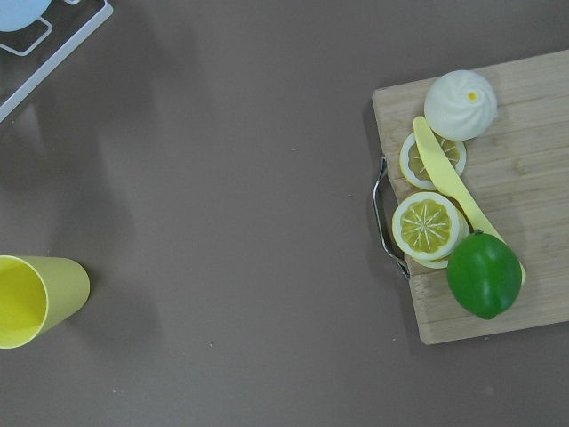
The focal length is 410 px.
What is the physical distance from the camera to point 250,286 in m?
0.40

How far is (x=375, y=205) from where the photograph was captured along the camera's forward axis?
39.1cm

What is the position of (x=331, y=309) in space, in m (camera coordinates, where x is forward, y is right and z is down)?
(0.395, 0.044, 0.089)

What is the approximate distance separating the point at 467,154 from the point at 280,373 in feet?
0.88

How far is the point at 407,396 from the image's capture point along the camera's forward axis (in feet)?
1.28

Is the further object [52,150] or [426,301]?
[52,150]

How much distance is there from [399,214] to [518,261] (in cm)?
10.0

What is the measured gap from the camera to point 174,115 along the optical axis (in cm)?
40.8

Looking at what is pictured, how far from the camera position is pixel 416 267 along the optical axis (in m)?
0.38

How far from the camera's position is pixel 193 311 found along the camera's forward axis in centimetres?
40.5

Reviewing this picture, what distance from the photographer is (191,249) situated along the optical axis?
1.331 ft

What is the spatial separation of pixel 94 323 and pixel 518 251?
1.339 ft

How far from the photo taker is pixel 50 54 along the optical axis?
0.41m

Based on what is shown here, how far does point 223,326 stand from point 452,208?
238mm

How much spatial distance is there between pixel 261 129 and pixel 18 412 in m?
0.38

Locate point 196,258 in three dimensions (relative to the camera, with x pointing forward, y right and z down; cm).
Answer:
(40.5, -8.6, 4.2)

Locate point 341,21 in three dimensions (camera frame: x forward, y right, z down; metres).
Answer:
(0.397, 0.055, -0.187)

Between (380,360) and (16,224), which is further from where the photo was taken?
(16,224)

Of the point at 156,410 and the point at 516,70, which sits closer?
the point at 516,70

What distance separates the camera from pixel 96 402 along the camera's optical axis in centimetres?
41.1

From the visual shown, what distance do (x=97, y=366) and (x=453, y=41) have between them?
469 mm
